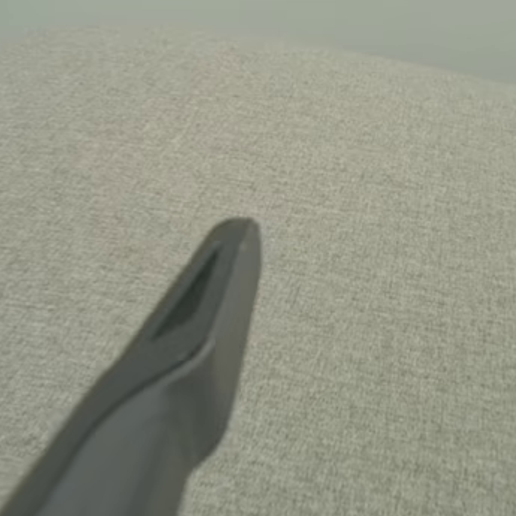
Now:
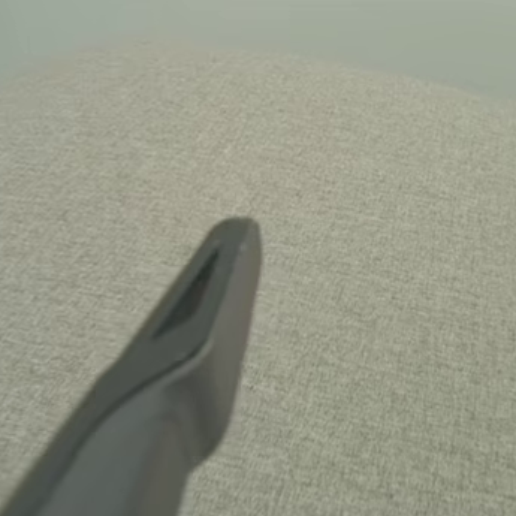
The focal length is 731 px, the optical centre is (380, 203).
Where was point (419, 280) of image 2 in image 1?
[382, 278]
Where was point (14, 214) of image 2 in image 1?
out of view
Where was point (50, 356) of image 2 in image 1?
out of view
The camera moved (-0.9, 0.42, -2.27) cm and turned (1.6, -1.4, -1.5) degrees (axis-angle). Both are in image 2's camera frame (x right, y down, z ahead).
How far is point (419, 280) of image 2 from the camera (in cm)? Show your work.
Same point in image 1: (382, 278)
Lens distortion: small
With the camera's turn undone = (382, 278) rotated by (-1.6, 1.4, 1.5) degrees = (398, 299)
Parallax in x = 398 − 419 = -21 px
Pixels from centre = 398 − 380 = 18 px
Depth = (focal length × move right − pixels from centre × move ahead) ÷ parallax = (731 × (-0.9) − 18 × (-2.27)) ÷ (-21) = (-657.9 − (-40.86)) ÷ (-21) = -617.04 ÷ (-21) = 29.4 cm
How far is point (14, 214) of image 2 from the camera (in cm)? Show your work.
Same point in image 1: out of view, so can't triangulate
Estimated depth ≈ 29.8 cm
